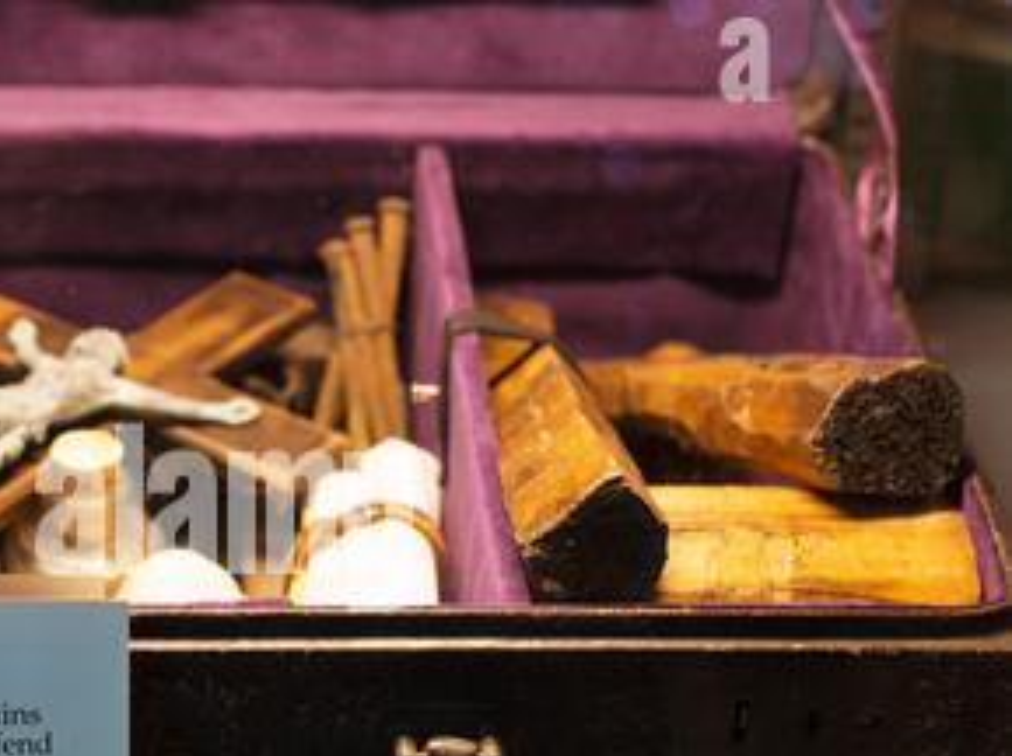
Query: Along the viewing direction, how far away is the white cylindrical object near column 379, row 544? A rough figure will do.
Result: 97 cm.
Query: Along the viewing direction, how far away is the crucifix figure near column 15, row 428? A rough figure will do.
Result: 103 cm.
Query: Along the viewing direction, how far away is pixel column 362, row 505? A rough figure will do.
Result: 99 cm.
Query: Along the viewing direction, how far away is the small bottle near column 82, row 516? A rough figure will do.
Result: 98 cm.
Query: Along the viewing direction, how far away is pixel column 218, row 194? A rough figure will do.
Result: 116 cm.
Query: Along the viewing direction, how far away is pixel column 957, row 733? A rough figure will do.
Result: 90 cm.
